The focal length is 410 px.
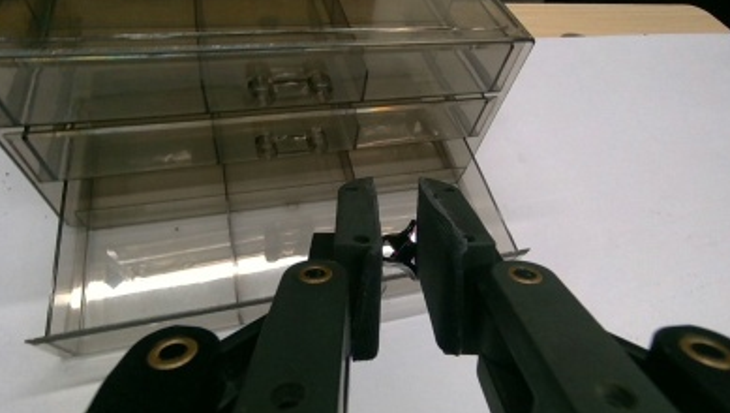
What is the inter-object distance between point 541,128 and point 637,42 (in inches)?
8.06

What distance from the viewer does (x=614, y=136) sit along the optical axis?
1.066ft

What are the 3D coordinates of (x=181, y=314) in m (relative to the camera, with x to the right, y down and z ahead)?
(-0.077, 0.046, 0.171)

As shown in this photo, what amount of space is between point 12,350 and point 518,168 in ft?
0.990

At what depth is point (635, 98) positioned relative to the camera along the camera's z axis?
1.178ft

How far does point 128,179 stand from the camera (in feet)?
0.771

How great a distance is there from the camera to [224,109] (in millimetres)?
181

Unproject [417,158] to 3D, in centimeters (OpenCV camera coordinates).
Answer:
(3.6, -3.2, 27.6)

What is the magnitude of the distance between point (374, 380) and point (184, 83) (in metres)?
0.158

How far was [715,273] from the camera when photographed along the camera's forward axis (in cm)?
26.1

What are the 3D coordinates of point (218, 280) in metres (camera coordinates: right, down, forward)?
(-0.076, 0.039, 0.211)

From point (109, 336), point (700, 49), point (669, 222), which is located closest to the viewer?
point (109, 336)

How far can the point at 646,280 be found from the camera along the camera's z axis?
0.820 feet

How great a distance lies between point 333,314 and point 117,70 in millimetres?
145

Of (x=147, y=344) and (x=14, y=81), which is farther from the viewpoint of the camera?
(x=14, y=81)

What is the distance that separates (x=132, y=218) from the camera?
0.733 feet

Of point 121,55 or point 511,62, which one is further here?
point 511,62

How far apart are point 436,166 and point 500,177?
1.82 inches

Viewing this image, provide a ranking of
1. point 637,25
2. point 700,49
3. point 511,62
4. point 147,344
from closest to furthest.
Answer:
1. point 147,344
2. point 511,62
3. point 700,49
4. point 637,25

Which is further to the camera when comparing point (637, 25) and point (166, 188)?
point (637, 25)

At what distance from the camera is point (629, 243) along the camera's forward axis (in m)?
0.265

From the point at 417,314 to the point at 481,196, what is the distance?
0.262 ft

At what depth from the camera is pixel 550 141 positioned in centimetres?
31.0
